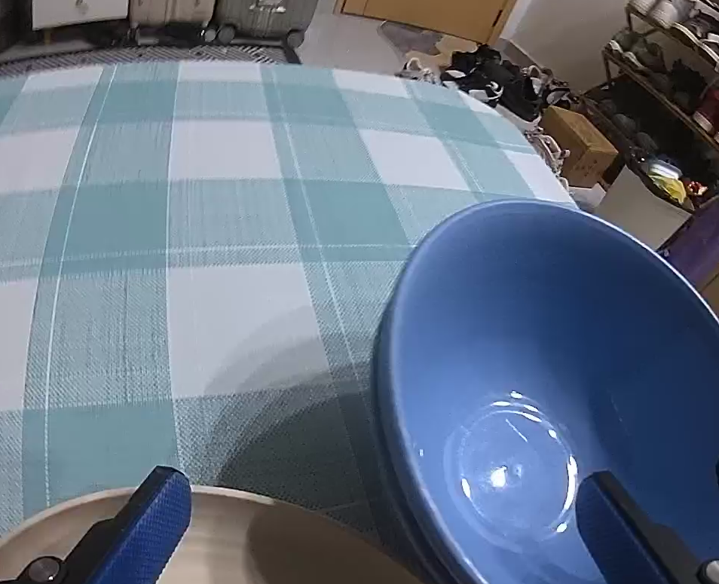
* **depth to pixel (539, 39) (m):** 2.88
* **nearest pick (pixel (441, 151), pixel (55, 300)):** pixel (55, 300)
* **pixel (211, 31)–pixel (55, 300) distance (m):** 2.11
